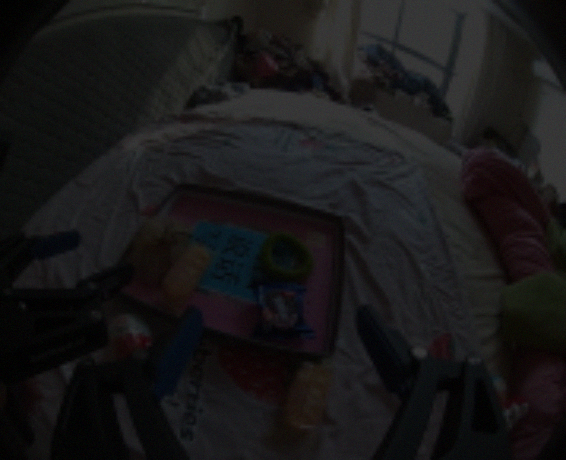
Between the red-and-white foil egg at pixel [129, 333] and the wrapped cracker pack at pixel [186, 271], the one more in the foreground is the red-and-white foil egg.
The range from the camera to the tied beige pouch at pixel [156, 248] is 26.3 centimetres.
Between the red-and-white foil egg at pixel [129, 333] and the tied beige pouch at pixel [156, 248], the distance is 12.3 centimetres.
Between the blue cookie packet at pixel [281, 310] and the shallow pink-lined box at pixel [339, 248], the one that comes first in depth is the blue cookie packet.
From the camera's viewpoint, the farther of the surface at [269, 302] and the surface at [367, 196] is the surface at [367, 196].
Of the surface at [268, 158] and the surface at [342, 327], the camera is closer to the surface at [342, 327].
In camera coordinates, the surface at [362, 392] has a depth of 20.3 centimetres.
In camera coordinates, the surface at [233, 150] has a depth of 49.7 centimetres.
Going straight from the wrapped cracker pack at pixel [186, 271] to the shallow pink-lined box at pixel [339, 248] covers 22.4 centimetres.
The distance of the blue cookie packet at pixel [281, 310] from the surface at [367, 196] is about 31.6 centimetres.
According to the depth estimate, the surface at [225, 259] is 30.7 centimetres from the camera.
